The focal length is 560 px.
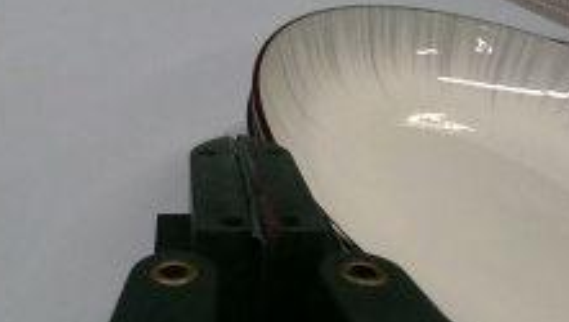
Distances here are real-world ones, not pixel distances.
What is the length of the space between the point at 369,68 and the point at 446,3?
0.478ft

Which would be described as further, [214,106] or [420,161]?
[214,106]

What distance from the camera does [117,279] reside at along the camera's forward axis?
0.595 ft

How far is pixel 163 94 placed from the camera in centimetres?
25.5

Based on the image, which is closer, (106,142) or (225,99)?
(106,142)

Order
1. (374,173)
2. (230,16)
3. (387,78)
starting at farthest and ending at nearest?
(230,16) > (387,78) > (374,173)

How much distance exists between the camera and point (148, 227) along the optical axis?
0.20 meters

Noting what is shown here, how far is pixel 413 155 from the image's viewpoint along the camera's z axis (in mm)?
232

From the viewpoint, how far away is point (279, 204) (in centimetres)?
8.7

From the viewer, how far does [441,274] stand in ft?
0.65

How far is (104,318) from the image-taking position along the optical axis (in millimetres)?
171

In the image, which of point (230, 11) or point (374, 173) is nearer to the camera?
point (374, 173)

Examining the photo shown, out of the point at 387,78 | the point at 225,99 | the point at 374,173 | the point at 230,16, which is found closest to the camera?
the point at 374,173

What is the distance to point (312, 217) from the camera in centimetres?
8.4

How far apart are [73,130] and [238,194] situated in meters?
0.16

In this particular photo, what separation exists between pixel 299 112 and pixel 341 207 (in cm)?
3.6

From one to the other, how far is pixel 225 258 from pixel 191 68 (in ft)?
0.67

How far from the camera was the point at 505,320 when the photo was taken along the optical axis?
18.8 cm

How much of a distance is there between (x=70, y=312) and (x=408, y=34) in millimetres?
169

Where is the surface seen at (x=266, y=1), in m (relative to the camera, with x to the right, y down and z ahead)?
(-0.011, -0.092, 0.326)

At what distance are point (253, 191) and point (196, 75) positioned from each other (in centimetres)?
18.7

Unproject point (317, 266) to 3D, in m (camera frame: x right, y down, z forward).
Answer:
(0.004, 0.014, 0.076)

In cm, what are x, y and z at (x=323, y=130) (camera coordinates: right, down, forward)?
(1.3, -1.1, 20.8)
